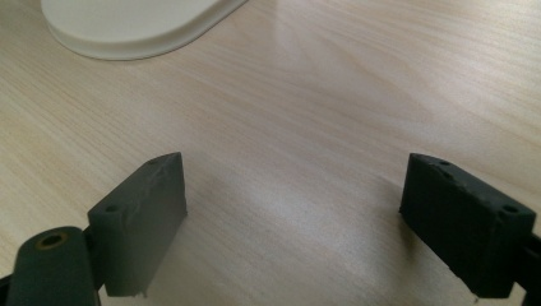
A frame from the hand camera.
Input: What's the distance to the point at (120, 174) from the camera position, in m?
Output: Maybe 0.113 m.
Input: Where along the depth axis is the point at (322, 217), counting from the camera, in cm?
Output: It's about 10.5 cm away.
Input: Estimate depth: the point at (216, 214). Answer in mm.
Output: It's roughly 105 mm from the lens.
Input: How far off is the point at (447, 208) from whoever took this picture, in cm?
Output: The camera is 7.0 cm from the point at (447, 208).
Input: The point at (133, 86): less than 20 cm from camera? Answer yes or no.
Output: Yes.
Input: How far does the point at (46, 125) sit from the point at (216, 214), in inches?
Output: I get 3.5 in.
